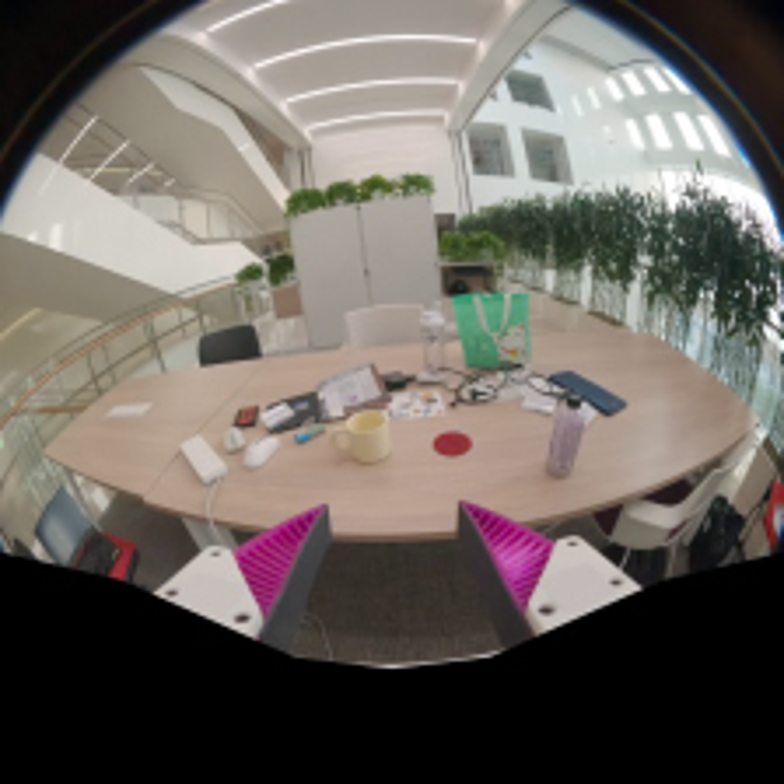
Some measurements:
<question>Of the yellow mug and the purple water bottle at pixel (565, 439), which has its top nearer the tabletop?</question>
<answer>yellow mug</answer>
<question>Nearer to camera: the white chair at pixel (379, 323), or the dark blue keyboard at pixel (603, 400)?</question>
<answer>dark blue keyboard</answer>
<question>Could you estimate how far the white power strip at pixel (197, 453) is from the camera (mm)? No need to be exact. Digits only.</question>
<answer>701</answer>
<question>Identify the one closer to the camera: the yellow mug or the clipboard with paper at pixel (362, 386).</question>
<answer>yellow mug</answer>
